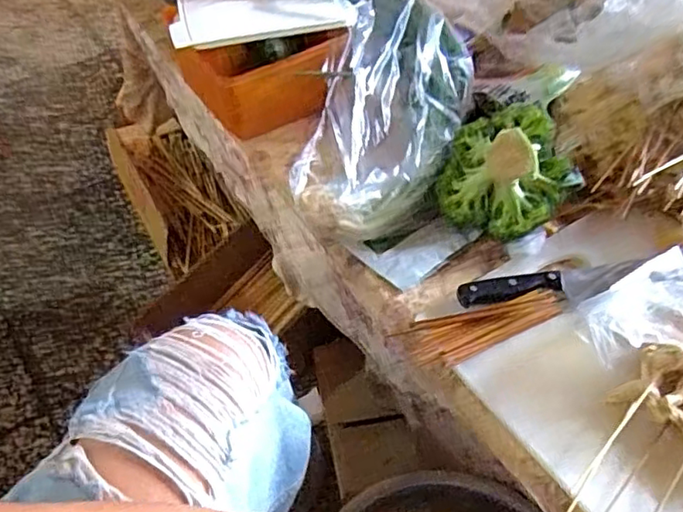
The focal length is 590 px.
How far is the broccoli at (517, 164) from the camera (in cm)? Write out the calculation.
Endpoints: (441, 215), (564, 157)
True span ≈ 13.9 cm
Apparent span = √((564 − 441)² + (215 − 157)²) = 136 px
Depth = focal length × true span ÷ apparent span = 590 × 13.9 ÷ 136 = 60.3 cm
